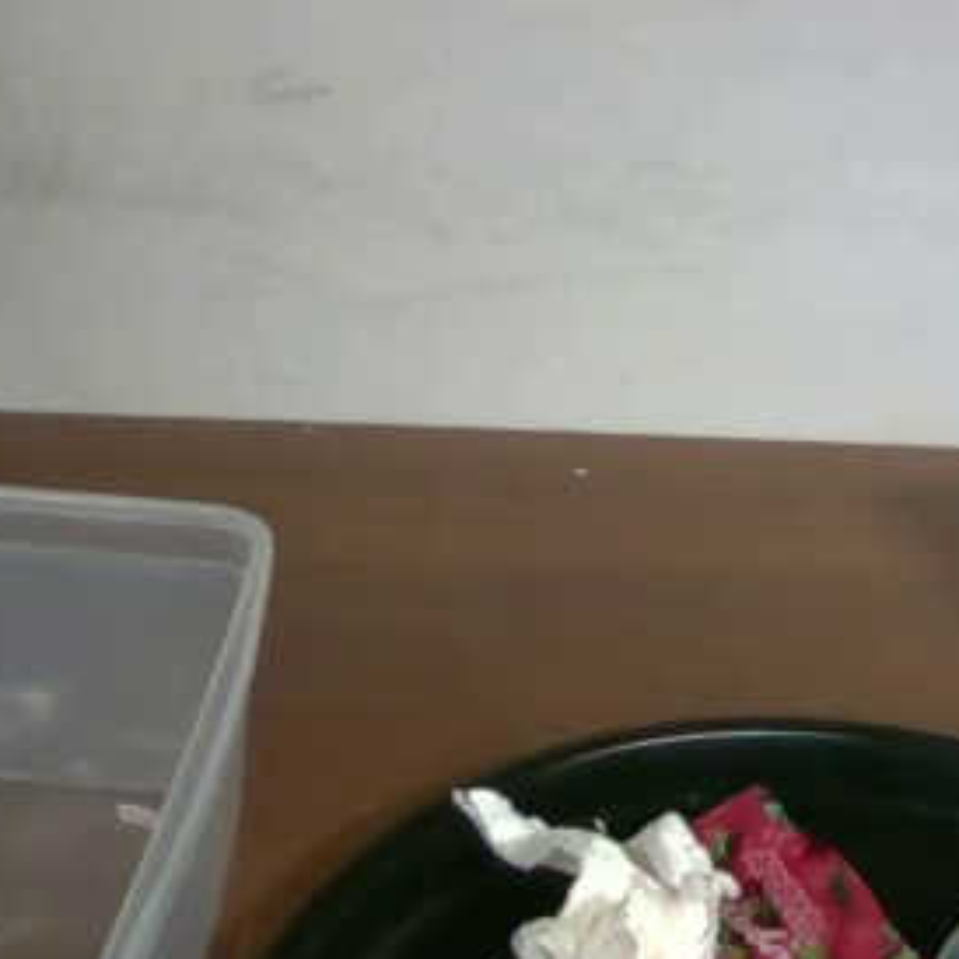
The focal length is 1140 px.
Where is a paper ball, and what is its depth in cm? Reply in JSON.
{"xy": [607, 946], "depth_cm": 28.5}
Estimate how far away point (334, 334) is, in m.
0.605
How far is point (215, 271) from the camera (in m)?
0.585
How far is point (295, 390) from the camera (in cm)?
61.9
